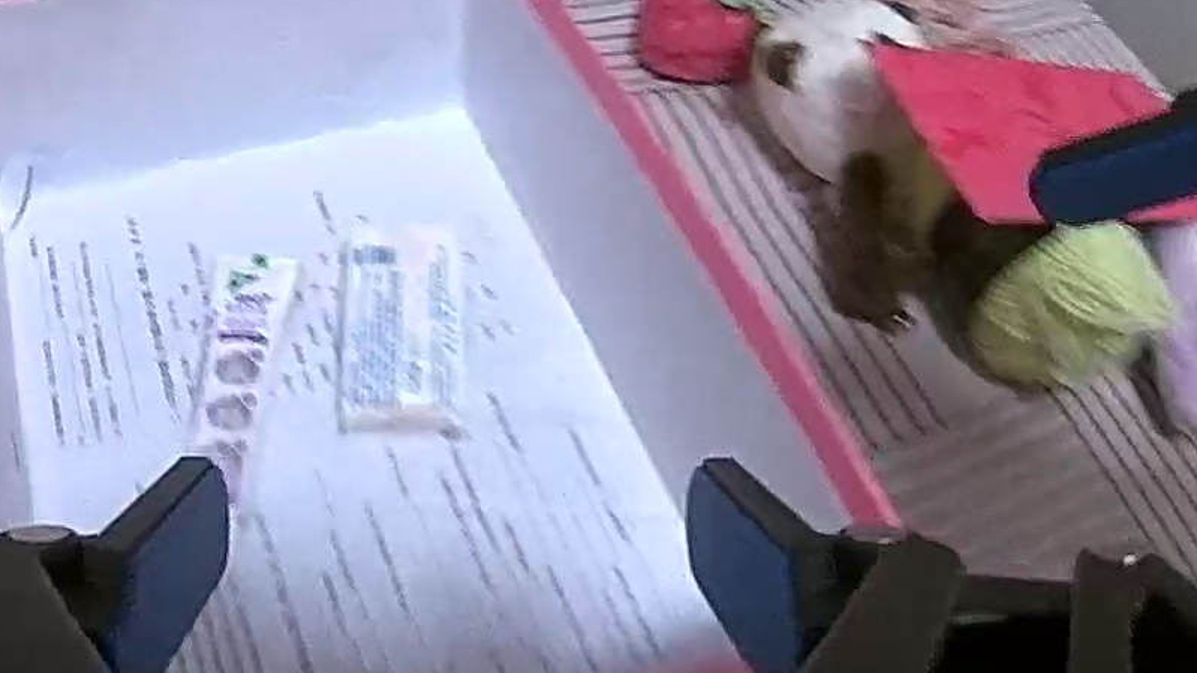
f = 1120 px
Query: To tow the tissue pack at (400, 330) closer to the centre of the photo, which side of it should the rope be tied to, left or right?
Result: right
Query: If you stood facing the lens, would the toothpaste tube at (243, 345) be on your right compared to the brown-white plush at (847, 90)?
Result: yes
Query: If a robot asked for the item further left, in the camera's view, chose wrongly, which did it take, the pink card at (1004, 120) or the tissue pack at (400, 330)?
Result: the pink card
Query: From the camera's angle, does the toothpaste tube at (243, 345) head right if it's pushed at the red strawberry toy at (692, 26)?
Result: yes
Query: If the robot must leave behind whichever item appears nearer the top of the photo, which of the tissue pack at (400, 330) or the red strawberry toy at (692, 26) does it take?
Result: the tissue pack
